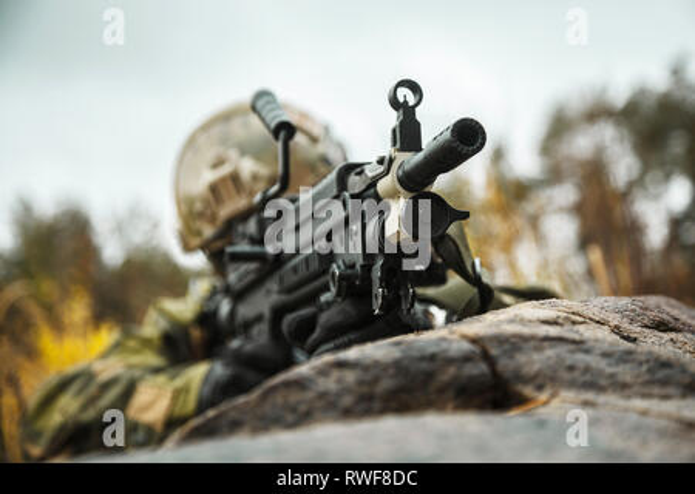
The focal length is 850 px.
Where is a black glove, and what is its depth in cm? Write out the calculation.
Pixel: (345, 326)
Endpoints: (283, 331), (427, 320)
Span in pixels = √((427 - 283)² + (331 - 320)²) = 144 px
True span ≈ 16.0 cm
Depth = focal length · true span / span in pixels = 850 · 16.0 / 144 = 94.4 cm
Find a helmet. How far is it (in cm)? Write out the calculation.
Pixel: (241, 170)
Endpoints: (176, 207), (322, 124)
Span in pixels = √((322 - 176)² + (207 - 124)²) = 168 px
True span ≈ 28.8 cm
Depth = focal length · true span / span in pixels = 850 · 28.8 / 168 = 145.7 cm
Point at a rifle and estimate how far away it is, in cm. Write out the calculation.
Pixel: (352, 224)
Endpoints: (213, 307), (485, 138)
Span in pixels = √((485 - 213)² + (307 - 138)²) = 320 px
True span ≈ 35.3 cm
Depth = focal length · true span / span in pixels = 850 · 35.3 / 320 = 93.8 cm
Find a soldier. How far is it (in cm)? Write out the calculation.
Pixel: (186, 328)
Endpoints: (51, 457), (343, 152)
Span in pixels = √((343 - 51)² + (457 - 152)²) = 422 px
True span ≈ 68.6 cm
Depth = focal length · true span / span in pixels = 850 · 68.6 / 422 = 138.2 cm
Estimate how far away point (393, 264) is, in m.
0.894
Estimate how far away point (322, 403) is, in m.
0.725
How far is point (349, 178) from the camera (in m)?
0.934
